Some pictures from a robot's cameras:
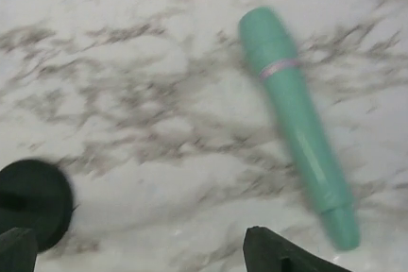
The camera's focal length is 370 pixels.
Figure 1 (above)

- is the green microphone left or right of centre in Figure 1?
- Right
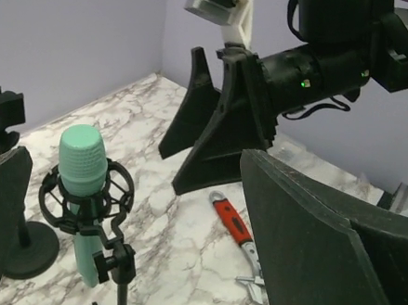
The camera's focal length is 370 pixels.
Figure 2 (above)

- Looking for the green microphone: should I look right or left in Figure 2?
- Left
